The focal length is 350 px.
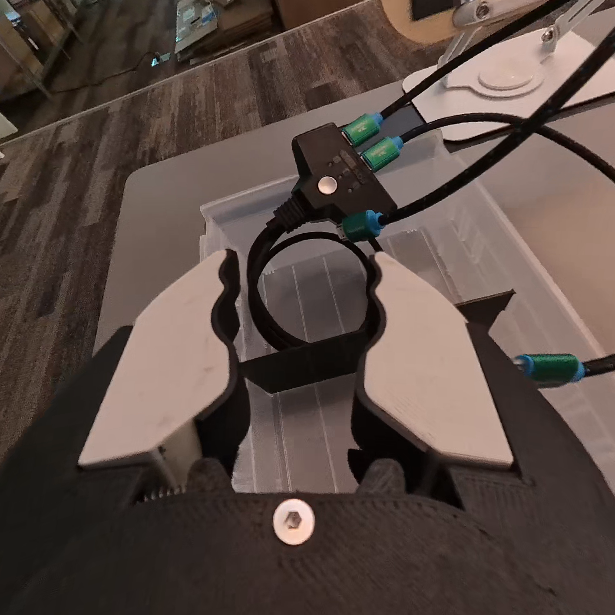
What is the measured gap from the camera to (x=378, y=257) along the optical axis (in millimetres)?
118

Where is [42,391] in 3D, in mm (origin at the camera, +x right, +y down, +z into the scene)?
(-968, 297, 1306)

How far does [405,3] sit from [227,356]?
0.354 meters

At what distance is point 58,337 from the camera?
4.650 feet

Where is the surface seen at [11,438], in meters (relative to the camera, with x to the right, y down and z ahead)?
(-1.020, 0.438, 1.246)

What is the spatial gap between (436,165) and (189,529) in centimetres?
30.8

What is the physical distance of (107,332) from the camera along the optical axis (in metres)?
0.391

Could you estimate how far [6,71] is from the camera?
247.6 cm

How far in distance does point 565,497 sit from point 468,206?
238mm

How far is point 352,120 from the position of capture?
46.8 cm

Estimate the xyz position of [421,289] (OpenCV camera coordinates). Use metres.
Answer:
(0.034, -0.006, 0.104)

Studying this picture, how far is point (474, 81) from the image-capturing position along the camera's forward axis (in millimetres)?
428

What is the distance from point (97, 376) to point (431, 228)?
33.0cm

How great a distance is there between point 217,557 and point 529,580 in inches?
1.58

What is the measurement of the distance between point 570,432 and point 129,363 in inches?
3.59

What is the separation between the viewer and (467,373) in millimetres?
79

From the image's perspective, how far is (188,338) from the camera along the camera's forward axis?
87 millimetres

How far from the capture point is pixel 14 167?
2297mm
